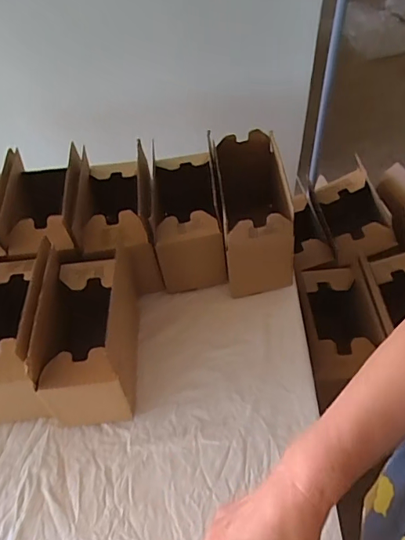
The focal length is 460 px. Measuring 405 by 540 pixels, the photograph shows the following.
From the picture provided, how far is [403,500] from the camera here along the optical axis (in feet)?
1.184

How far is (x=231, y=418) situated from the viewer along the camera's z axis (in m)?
0.654

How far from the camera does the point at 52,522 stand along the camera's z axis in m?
0.590

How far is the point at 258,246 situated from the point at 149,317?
0.752 feet

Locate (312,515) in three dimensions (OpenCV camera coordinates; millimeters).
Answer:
(77, 170, 318)

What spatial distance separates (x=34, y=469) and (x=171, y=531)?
208mm

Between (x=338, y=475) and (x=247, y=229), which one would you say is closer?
(x=338, y=475)

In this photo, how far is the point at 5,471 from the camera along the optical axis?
24.88 inches

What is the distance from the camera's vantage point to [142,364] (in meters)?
0.733

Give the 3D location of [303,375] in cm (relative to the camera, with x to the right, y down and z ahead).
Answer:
(15.1, 15.8, 68.6)

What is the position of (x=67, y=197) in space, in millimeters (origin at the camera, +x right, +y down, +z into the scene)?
(-201, -109, 679)

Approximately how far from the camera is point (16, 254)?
70.7cm

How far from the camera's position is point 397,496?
1.231 ft

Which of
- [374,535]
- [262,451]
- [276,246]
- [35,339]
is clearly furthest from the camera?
[276,246]

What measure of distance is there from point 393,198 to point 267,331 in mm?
813

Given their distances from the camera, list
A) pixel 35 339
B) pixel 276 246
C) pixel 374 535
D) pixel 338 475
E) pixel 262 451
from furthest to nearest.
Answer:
pixel 276 246
pixel 262 451
pixel 35 339
pixel 374 535
pixel 338 475

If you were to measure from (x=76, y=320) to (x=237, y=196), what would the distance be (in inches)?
15.66

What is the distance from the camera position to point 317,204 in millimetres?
1043

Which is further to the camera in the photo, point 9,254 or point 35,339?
point 9,254

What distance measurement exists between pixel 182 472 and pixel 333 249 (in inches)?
21.14

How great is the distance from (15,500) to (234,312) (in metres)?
0.414

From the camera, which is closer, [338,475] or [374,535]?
[338,475]

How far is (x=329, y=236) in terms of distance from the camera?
93.2cm
